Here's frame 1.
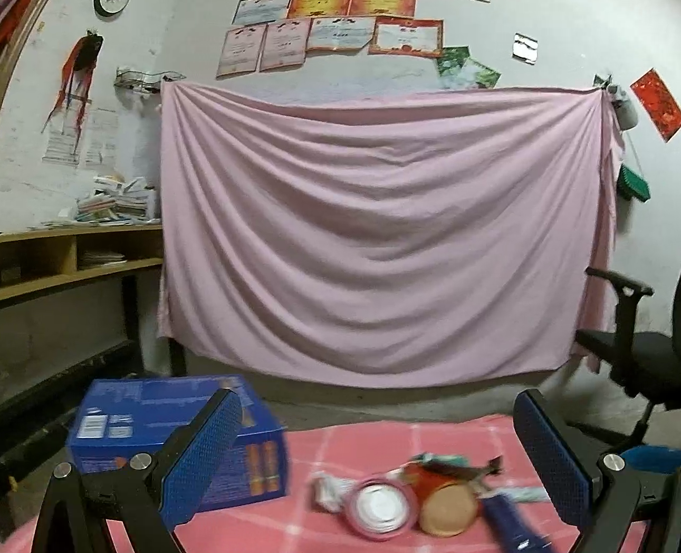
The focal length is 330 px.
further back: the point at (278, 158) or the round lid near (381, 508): point at (278, 158)
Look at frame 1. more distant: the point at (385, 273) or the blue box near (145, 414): point at (385, 273)
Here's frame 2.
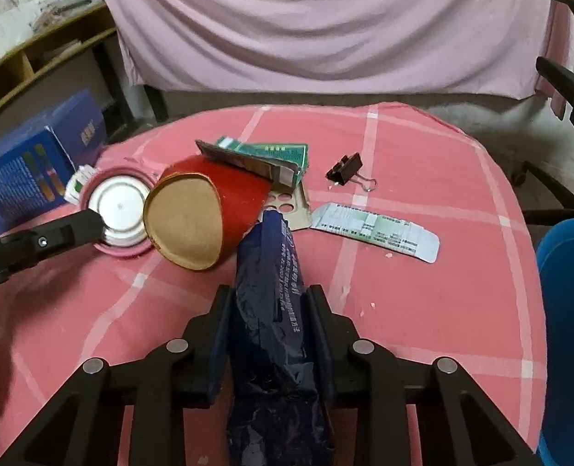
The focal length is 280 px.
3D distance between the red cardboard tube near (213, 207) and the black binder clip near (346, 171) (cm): 10.1
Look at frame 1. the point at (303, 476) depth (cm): 26.3
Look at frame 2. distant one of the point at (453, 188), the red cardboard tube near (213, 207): point at (453, 188)
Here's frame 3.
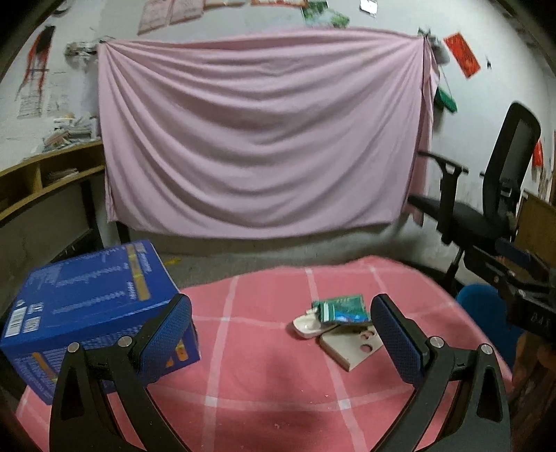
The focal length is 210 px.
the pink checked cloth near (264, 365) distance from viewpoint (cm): 15.8
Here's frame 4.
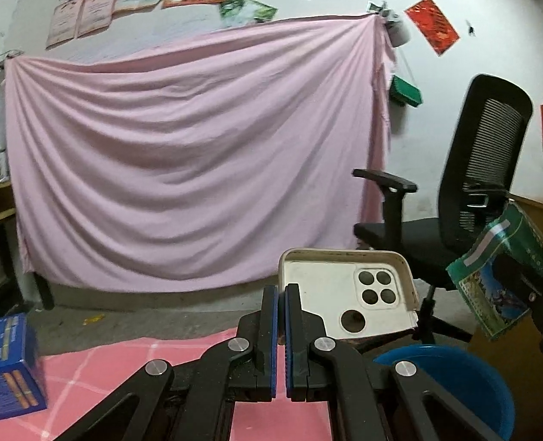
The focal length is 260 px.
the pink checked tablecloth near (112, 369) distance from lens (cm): 26.3
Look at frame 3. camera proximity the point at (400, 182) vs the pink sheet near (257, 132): pink sheet near (257, 132)
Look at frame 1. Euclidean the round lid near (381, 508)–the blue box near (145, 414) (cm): 20.5
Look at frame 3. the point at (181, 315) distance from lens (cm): 9.2
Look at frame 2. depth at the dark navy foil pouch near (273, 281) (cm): 9.6
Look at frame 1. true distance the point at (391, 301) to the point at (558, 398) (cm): 82.5
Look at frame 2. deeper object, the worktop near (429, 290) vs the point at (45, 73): point at (45, 73)
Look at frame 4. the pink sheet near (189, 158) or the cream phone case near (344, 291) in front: cream phone case
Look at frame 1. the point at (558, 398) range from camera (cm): 103.5
